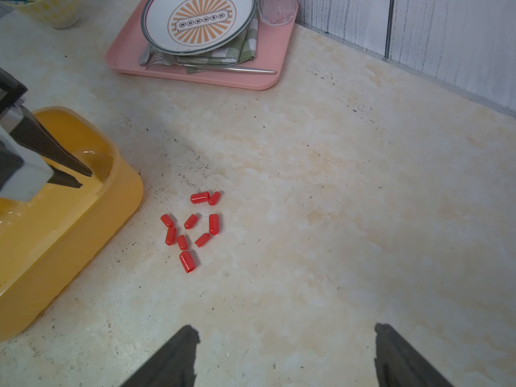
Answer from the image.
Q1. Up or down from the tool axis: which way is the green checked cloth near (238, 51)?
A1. Up.

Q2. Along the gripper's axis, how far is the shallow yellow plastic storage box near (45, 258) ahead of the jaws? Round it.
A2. 10 centimetres.

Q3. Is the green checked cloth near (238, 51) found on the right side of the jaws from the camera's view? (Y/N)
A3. N.

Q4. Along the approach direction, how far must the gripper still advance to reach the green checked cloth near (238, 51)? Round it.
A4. 35 centimetres.

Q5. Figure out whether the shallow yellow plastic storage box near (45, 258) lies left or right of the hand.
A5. Left.

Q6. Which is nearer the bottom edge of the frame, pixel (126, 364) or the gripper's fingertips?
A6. Pixel (126, 364).

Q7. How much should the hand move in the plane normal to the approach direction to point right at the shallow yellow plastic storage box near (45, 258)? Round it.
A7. 23 centimetres to the left / 5 centimetres down.

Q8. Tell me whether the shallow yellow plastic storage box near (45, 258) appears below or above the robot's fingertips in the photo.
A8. Above.

